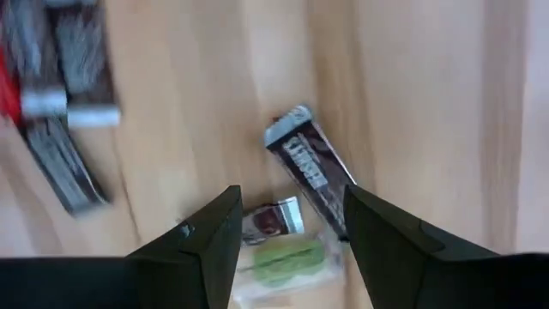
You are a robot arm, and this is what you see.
Estimate depth: the pale green sweet seen at (287, 259). Answer in cm. Tell me briefly.
Answer:
16.7 centimeters or so.
i need the depth for the dark wrapped bar seen at (310, 166)
Answer in cm. Tell me briefly.
Answer:
Close to 15.0 centimeters.
Under 9.9 centimeters from the camera, pixel (401, 136)? Write 1 for yes and 0 for no.
Answer:
0
